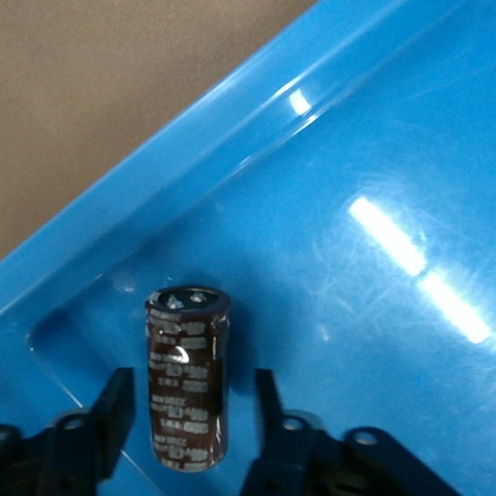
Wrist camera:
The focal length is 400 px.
Query: Do you know how wide the electrolytic capacitor is? Answer in millimetres.
Result: 26 mm.
Query: What is the longest dimension of the electrolytic capacitor? Answer in millimetres.
Result: 66 mm.
Query: i need the depth for the electrolytic capacitor
Answer in millimetres.
Result: 133 mm.
